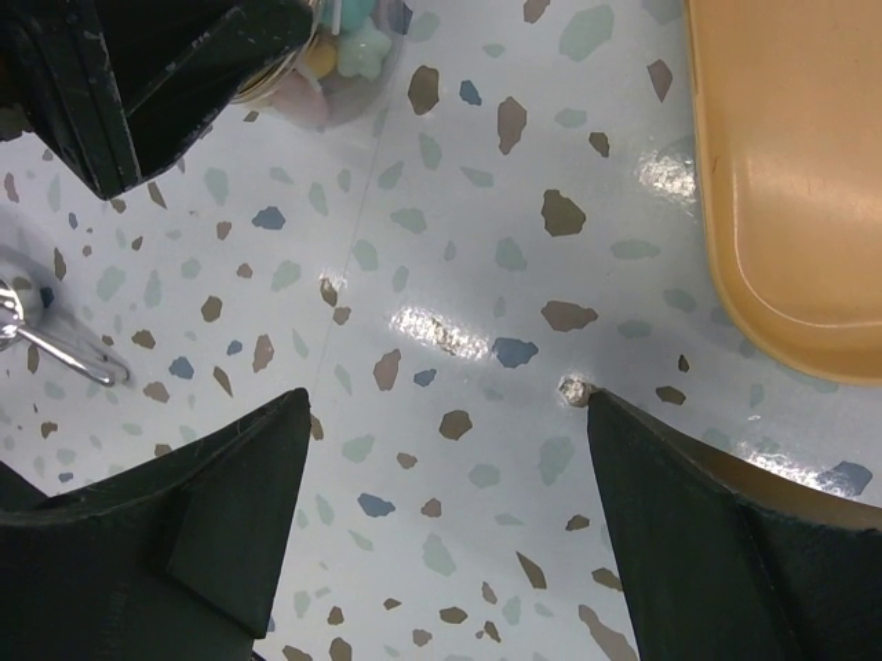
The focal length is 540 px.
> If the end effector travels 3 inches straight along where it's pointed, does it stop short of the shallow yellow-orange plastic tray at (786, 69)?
Yep.
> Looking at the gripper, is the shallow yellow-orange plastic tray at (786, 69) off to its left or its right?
right
